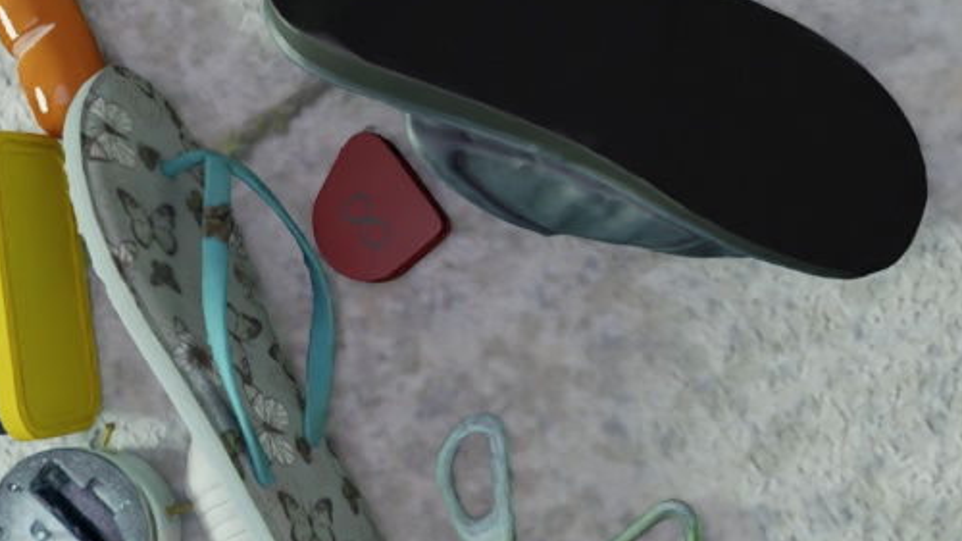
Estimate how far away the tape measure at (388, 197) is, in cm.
75.6
